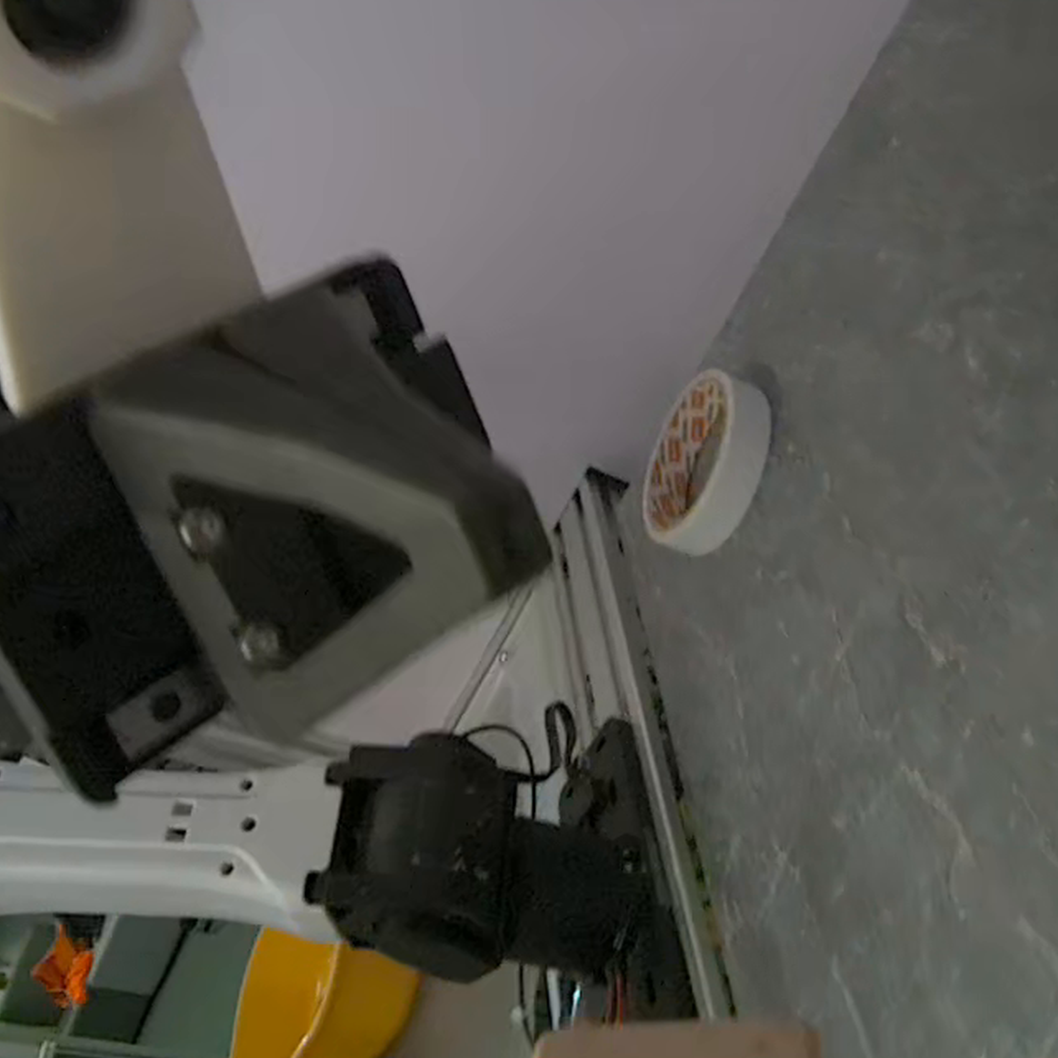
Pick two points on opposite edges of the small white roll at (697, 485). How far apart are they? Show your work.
True size ~ 9.3 cm
Endpoints: (670, 551), (744, 377)
Apparent size = sqrt((744 - 670)**2 + (551 - 377)**2) = 189 px
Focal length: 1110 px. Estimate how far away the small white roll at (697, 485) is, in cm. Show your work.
Depth = focal length * true size / apparent size = 1110 * 9.3 / 189 = 54.6 cm
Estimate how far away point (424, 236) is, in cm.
67.4
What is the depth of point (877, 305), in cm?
51.0
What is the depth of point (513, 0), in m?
0.610
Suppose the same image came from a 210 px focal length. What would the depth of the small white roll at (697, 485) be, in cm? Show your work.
Depth = focal length * true size / apparent size = 210 * 9.3 / 189 = 10.3 cm
